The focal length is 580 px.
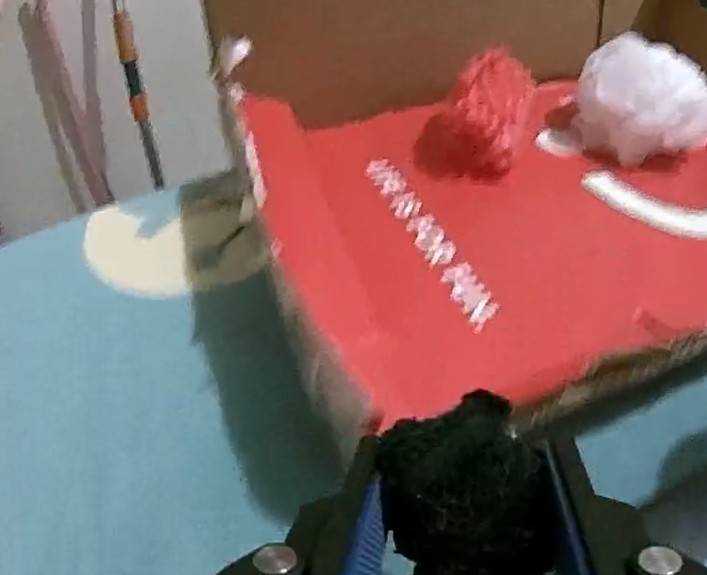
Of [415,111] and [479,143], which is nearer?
[479,143]

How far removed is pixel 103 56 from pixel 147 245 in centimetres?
99.9

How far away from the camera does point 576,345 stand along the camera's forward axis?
22.9cm

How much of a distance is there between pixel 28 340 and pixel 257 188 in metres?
0.16

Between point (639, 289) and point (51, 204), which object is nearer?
point (639, 289)

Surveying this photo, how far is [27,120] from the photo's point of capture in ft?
3.65

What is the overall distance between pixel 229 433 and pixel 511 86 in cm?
23.7

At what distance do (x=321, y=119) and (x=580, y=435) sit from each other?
262 millimetres

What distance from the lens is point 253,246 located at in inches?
11.91

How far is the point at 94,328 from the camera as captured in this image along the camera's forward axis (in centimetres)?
27.2

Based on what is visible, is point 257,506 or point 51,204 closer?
point 257,506

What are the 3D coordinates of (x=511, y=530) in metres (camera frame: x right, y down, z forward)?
(0.028, 0.046, 0.098)

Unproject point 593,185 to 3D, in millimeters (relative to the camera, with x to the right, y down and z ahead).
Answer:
(136, -60, 307)

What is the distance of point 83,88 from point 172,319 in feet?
3.56

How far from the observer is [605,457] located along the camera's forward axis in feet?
0.64

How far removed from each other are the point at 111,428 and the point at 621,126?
0.32 m

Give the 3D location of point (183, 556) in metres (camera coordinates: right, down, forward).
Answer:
(-0.065, 0.095, 0.186)

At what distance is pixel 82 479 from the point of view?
0.695 ft

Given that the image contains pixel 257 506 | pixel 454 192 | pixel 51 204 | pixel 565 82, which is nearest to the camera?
pixel 257 506

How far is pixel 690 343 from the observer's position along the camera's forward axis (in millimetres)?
183

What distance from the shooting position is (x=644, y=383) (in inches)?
8.51

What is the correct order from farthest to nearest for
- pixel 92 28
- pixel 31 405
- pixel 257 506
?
pixel 92 28 → pixel 31 405 → pixel 257 506

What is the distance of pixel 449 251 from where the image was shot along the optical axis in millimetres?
279
